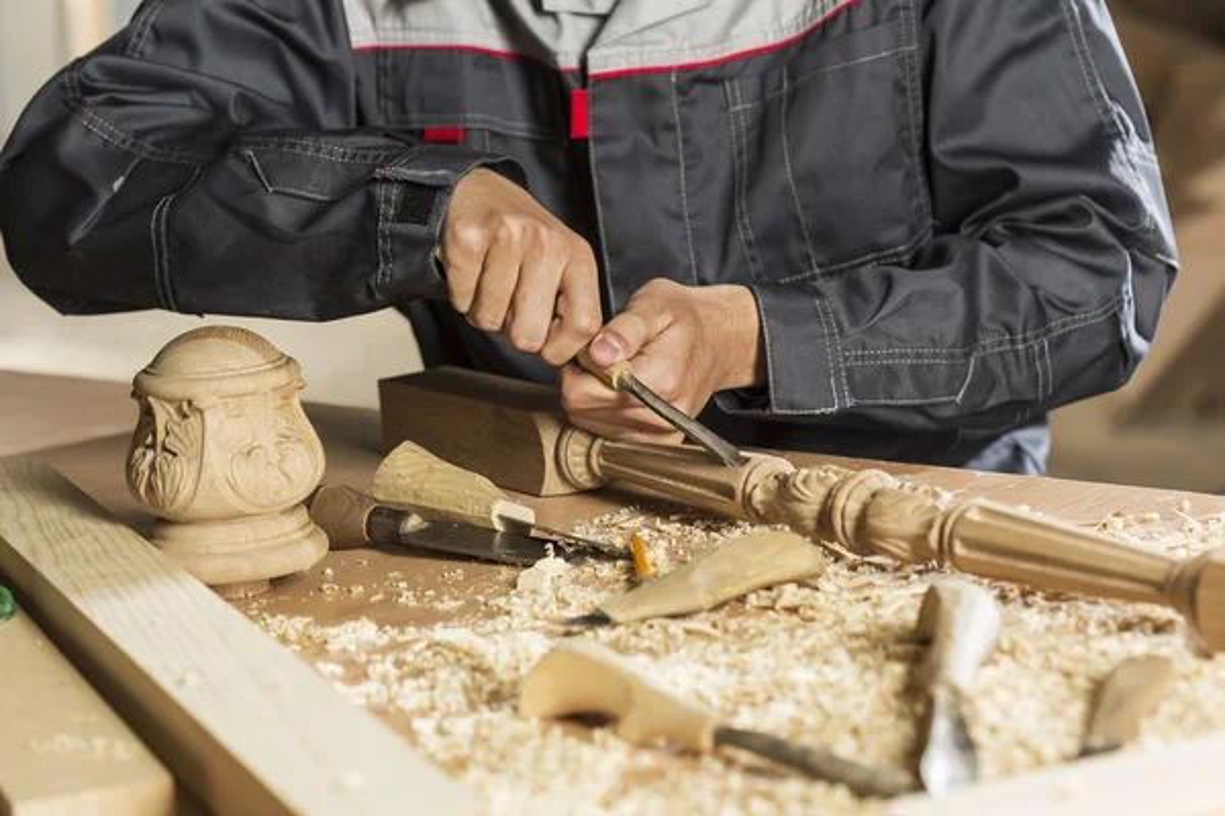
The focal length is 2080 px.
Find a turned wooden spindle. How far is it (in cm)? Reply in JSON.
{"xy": [227, 460], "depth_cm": 114.1}
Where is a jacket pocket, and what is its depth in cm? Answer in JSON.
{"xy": [829, 156], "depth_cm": 156.4}
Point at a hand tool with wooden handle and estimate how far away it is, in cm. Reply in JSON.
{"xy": [674, 715], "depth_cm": 94.0}
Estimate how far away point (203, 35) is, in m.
1.57
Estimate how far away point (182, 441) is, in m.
1.14
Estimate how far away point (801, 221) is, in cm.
158.2
